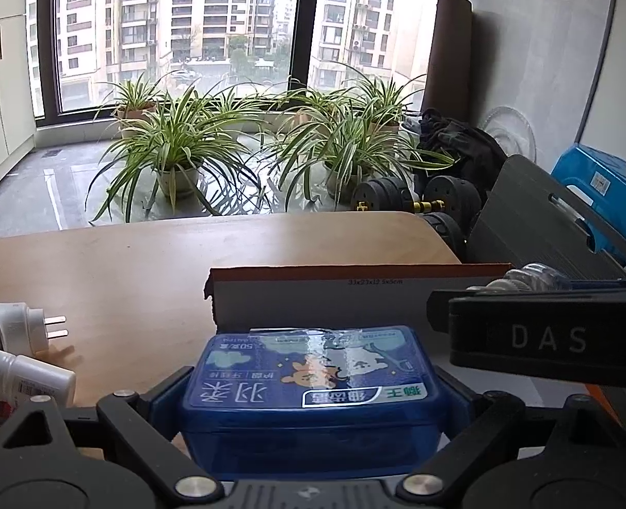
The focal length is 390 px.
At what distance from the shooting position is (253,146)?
4.504 feet

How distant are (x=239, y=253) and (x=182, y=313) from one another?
3.25 inches

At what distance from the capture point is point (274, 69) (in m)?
1.626

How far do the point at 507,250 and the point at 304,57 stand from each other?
129.7 centimetres

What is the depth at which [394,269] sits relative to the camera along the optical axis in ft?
0.822

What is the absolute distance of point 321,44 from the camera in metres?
1.570

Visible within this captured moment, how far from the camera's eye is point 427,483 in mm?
58

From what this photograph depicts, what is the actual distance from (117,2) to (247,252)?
5.459 feet

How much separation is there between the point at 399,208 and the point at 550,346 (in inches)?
35.76

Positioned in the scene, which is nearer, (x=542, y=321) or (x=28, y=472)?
(x=28, y=472)

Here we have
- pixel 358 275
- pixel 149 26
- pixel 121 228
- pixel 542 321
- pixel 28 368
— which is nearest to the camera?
pixel 542 321

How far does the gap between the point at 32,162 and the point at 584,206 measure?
1900 millimetres

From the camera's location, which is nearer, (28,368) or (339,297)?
(28,368)

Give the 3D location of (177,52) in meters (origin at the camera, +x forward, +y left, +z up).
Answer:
(1.479, 0.598, 0.910)

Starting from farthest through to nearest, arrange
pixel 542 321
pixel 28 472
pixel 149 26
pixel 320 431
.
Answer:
1. pixel 149 26
2. pixel 320 431
3. pixel 542 321
4. pixel 28 472

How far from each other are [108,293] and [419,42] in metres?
1.835

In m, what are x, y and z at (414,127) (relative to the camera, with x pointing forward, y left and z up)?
(1.386, -0.386, 0.491)

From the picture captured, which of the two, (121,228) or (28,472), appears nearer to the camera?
(28,472)

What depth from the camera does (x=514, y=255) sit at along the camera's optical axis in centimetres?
71.7

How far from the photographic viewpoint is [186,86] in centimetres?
157.6

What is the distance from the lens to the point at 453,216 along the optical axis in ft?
3.399

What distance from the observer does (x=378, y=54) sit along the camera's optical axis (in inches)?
64.31

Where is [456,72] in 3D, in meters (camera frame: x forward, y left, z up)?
(1.404, -0.593, 0.771)
